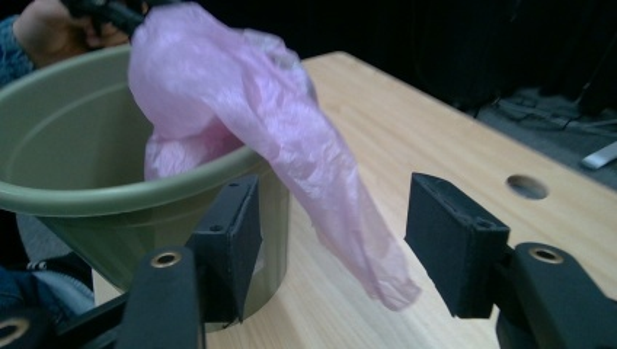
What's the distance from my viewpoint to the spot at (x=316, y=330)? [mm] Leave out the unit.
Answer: 287
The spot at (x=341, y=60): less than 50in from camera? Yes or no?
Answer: Yes.
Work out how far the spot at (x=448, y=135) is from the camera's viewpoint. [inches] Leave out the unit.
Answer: 20.3
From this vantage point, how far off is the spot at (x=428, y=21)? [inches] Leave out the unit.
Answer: 61.2
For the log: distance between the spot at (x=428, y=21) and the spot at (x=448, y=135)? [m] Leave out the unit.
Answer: 1.302
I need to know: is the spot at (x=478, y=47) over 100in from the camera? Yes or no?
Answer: No.
